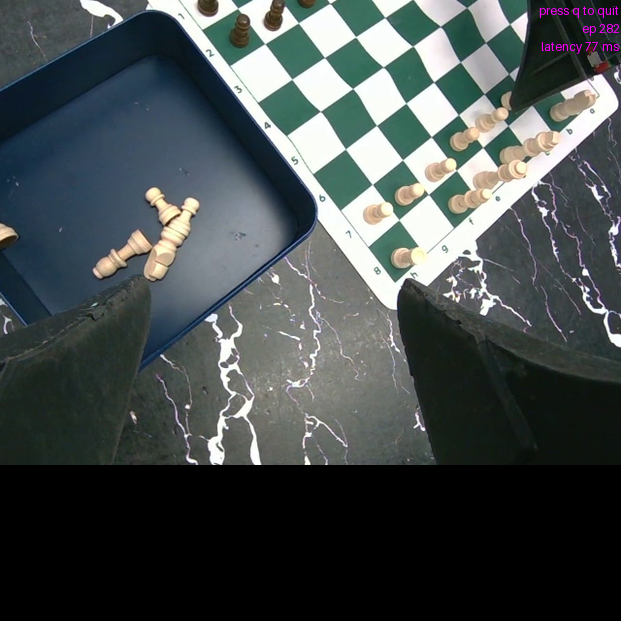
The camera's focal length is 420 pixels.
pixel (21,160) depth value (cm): 28.0
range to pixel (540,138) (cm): 33.5
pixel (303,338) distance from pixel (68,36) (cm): 29.1
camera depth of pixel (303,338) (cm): 32.2
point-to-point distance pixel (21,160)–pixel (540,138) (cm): 38.5
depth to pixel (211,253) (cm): 30.8
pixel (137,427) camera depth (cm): 28.0
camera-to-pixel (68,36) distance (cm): 30.3
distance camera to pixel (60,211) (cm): 28.3
